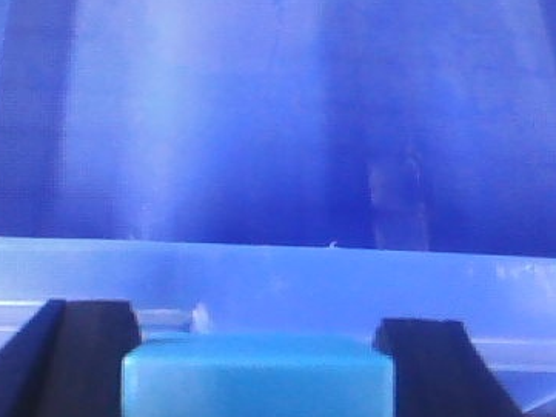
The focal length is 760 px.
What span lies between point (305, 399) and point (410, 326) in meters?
0.023

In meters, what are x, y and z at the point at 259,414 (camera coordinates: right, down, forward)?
(-0.002, 0.025, 0.092)

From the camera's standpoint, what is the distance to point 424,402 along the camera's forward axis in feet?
0.306

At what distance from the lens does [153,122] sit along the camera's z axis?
1.255 feet

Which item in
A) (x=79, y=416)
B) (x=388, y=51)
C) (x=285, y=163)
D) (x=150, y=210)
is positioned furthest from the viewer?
(x=388, y=51)

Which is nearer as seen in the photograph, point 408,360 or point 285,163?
point 408,360

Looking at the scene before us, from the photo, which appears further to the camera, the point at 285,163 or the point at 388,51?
the point at 388,51

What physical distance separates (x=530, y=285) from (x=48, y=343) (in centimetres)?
12.5

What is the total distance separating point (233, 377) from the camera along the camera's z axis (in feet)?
0.302

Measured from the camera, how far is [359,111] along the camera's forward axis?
40.9 centimetres

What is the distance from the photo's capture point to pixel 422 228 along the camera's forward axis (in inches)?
14.98

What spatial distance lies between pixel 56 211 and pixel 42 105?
0.061 metres

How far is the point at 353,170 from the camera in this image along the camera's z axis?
1.279 feet

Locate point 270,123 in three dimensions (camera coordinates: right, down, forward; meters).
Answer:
(-0.004, -0.044, 0.395)

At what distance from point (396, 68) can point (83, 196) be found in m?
0.188

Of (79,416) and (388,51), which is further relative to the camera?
(388,51)

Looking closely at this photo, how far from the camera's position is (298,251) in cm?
18.0

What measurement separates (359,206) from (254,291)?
0.697 feet

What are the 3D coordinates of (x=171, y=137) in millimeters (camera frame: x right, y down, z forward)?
(-53, -36, 380)

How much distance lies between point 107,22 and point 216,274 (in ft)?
0.895

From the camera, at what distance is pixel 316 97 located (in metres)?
0.408

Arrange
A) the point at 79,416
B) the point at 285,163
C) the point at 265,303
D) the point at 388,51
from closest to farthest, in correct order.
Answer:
the point at 79,416
the point at 265,303
the point at 285,163
the point at 388,51

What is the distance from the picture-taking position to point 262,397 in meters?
0.092
